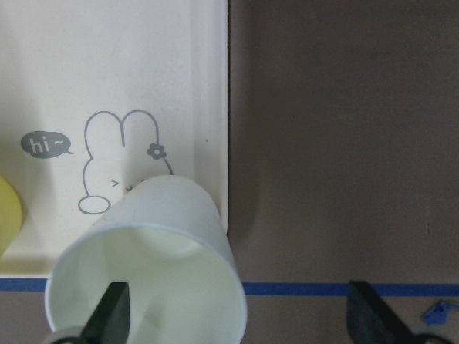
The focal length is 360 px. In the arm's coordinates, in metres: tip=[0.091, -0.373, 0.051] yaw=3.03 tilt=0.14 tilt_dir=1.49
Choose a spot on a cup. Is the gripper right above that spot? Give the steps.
Cup: at (160, 241)
Going straight down, the gripper lands at: (241, 288)
Offset right in the image ≈ -0.046 m
Offset up in the image ≈ -0.008 m, after correcting for the viewing angle (in raw pixels, the point is above the landing spot)
Image right, in the arm's axes = (cos(yaw), sin(yaw)) = (cos(3.03), sin(3.03)) = (-0.994, 0.111)
Image up, in the arm's axes = (-sin(yaw), cos(yaw)) = (-0.111, -0.994)
Move = offset right × image right + offset up × image up = -0.046 × (-0.994, 0.111) + (-0.008) × (-0.111, -0.994) = (0.047, 0.003) m
Goal = tip + move = (0.091, -0.373) + (0.047, 0.003) = (0.138, -0.370) m
Distance to move = √(0.047² + 0.003²) = 0.047 m
Lined up (within 0.02 m)? 0.047 ≥ 0.02, so no
